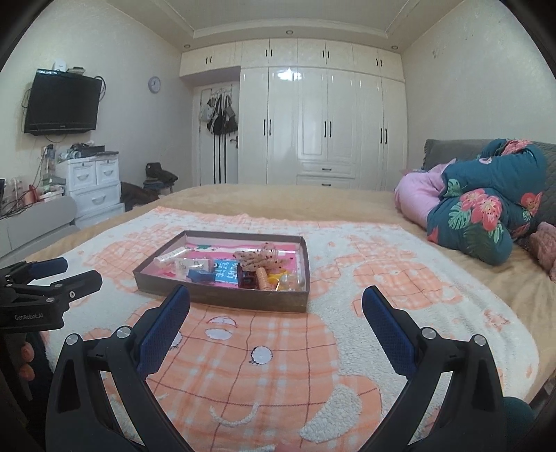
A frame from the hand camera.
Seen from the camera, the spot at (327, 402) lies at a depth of 15.0 centimetres.
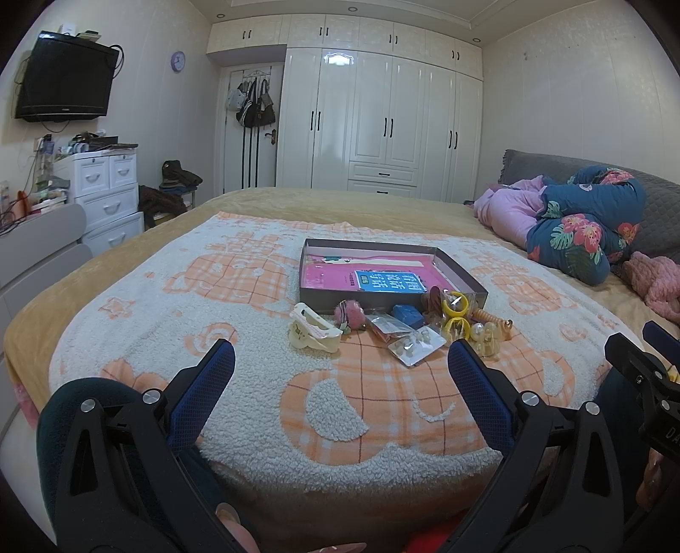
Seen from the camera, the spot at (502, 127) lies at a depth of 213.5 centimetres.
